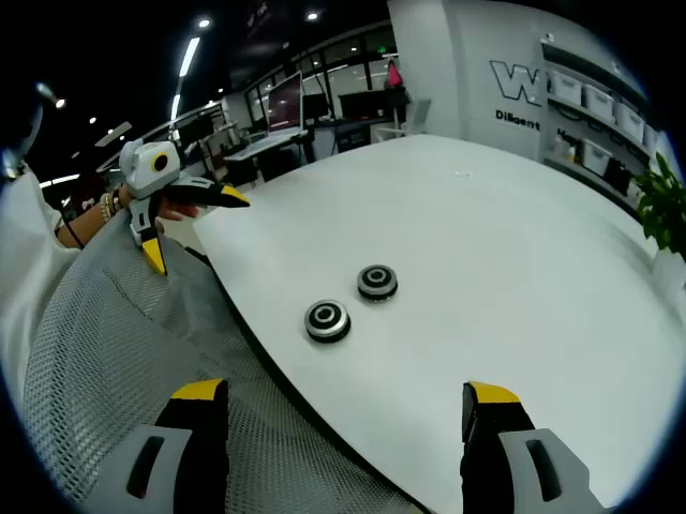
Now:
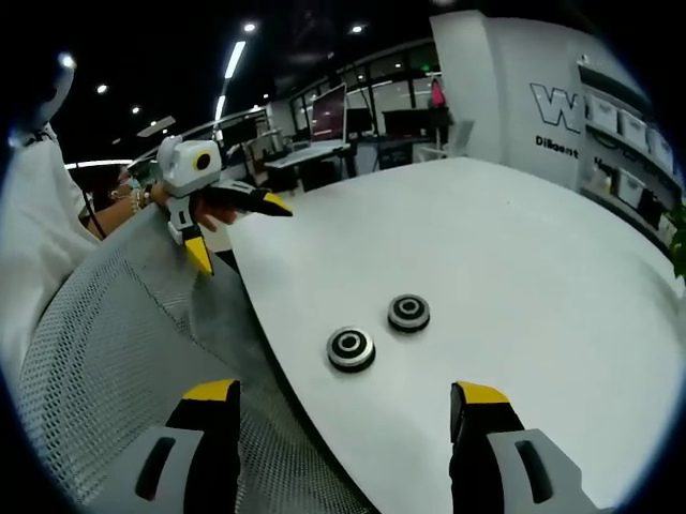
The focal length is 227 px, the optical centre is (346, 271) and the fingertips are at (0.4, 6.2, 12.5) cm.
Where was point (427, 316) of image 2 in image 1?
[394, 282]
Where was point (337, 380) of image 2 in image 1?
[317, 351]
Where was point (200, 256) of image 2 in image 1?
[155, 257]
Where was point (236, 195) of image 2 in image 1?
[195, 191]
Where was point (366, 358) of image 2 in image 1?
[342, 327]
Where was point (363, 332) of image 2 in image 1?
[337, 304]
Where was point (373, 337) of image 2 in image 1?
[346, 307]
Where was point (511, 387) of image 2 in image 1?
[491, 358]
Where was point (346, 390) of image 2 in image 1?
[326, 359]
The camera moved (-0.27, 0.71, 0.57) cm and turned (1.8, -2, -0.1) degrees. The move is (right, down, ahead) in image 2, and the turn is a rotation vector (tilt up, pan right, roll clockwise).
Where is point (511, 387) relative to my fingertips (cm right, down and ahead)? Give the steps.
Same point in image 1: (491, 358)
Lens distortion: too large to triangulate
Depth by eye ≈ 14.2 cm
Right of the camera ≈ 14.7 cm
Down from the camera ≈ 10.2 cm
From the fingertips = (right, down, depth) − fingertips = (14.7, 10.2, 14.2) − (0.4, 6.2, 12.5) = (14.3, 4.0, 1.7) cm
If I closed now, would that point be between the fingertips? no
